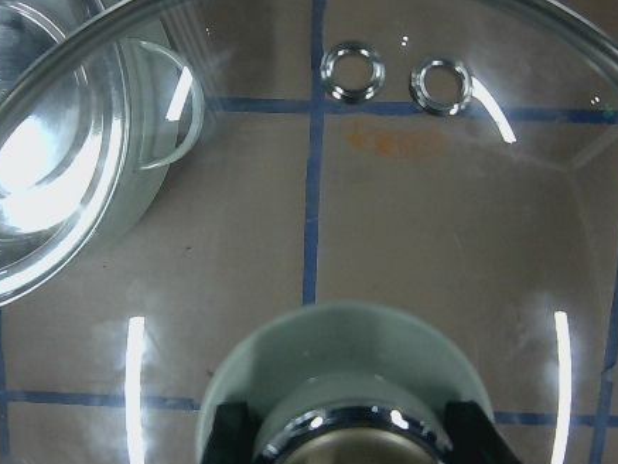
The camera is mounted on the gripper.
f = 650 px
Depth-wise, of the spot at pixel [321, 317] and the spot at pixel [586, 224], the nearer is the spot at pixel [321, 317].
Of the spot at pixel [318, 413] and the spot at pixel [163, 235], the one nearer the lens is the spot at pixel [318, 413].
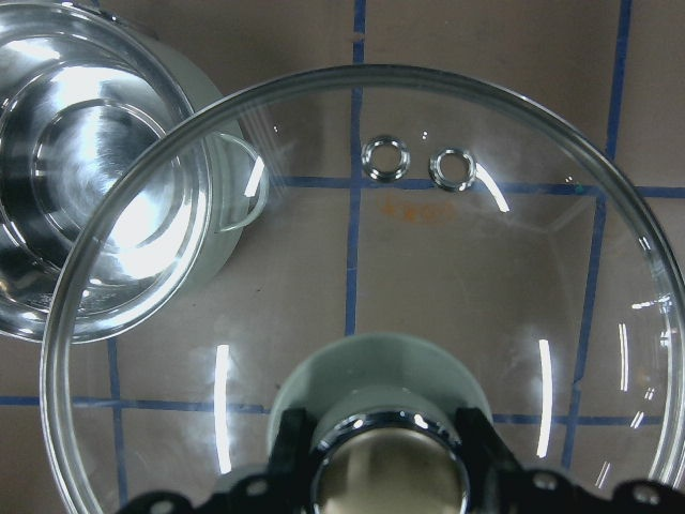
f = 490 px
Depth-wise, of the spot at pixel [336, 299] and the spot at pixel [113, 66], the nearer is the spot at pixel [113, 66].
Of the spot at pixel [124, 315] and the spot at pixel [568, 221], the one nearer the lens is the spot at pixel [124, 315].
